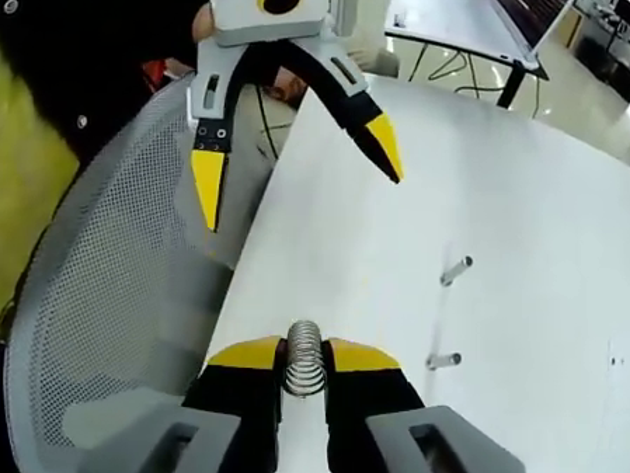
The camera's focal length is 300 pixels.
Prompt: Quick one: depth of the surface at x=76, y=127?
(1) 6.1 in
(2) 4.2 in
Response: (1)

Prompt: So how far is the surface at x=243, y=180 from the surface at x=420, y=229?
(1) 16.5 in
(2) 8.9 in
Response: (2)

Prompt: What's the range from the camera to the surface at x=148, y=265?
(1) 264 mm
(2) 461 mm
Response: (1)

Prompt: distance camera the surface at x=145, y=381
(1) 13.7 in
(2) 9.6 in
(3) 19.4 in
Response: (2)

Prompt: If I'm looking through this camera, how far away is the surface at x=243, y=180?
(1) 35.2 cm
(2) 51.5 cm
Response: (1)

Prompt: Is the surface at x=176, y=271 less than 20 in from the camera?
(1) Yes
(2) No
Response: (1)

